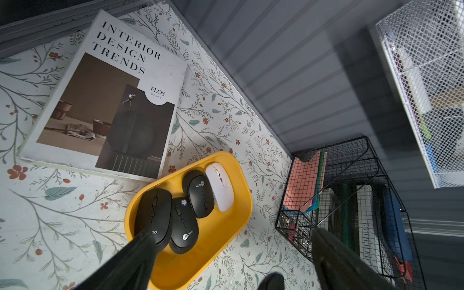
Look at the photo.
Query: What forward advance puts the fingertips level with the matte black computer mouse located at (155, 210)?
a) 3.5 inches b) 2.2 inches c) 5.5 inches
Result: c)
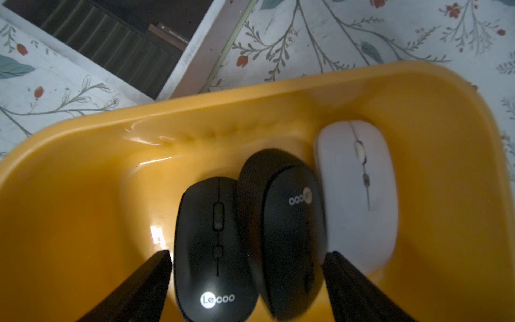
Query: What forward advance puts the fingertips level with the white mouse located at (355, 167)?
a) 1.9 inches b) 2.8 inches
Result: a)
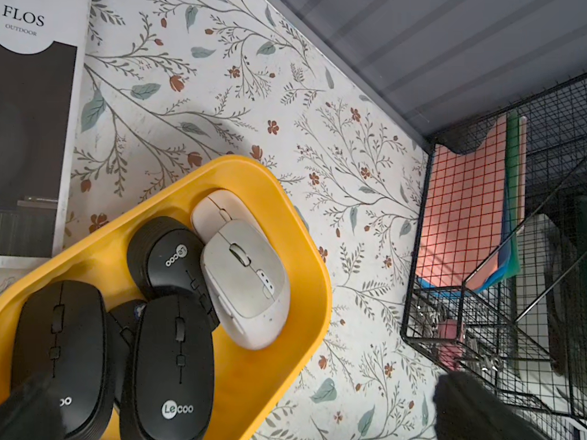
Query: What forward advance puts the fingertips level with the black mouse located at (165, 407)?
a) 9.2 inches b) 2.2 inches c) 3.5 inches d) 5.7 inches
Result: c)
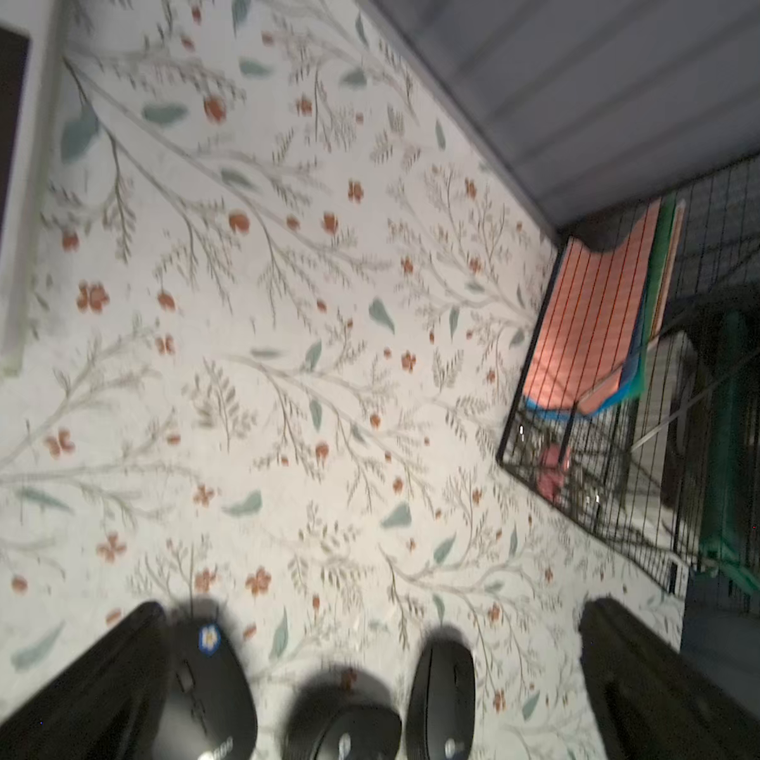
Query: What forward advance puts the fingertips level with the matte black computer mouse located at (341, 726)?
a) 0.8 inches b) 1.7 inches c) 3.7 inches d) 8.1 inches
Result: c)
